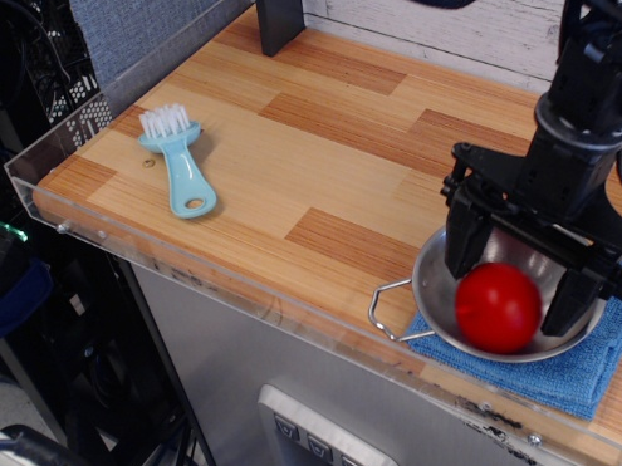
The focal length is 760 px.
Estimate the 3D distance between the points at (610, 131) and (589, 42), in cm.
3.7
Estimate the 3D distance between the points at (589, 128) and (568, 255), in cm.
7.2
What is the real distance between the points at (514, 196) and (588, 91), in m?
0.066
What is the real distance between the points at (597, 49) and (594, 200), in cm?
8.4
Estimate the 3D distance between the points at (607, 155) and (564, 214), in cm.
3.7
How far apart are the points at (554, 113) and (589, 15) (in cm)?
4.1
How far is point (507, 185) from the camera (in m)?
0.346
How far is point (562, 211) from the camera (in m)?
0.332
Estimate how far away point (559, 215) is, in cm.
33.3
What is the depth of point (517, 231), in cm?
36.1
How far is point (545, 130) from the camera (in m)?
0.308
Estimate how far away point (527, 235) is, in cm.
35.8
